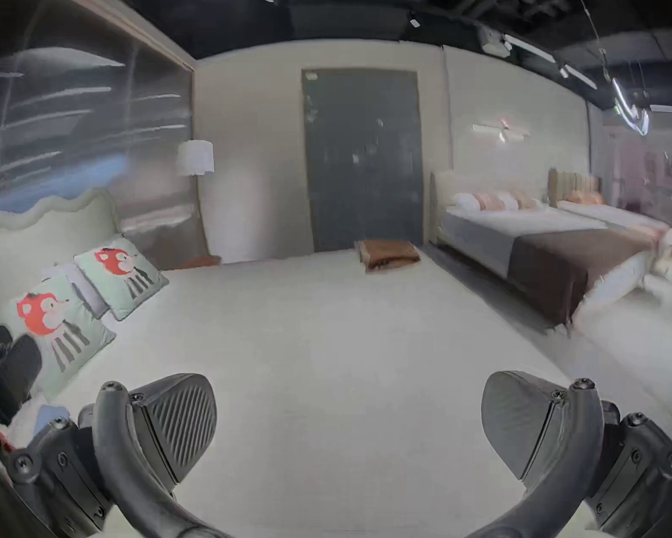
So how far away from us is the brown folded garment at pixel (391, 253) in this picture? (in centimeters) 110.8 centimeters
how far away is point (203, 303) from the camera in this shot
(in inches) 36.8 inches
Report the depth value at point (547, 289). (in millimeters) 1175 millimeters
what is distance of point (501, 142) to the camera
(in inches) 103.2 inches
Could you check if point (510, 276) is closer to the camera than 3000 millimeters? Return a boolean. True
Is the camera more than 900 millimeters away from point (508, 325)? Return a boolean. False
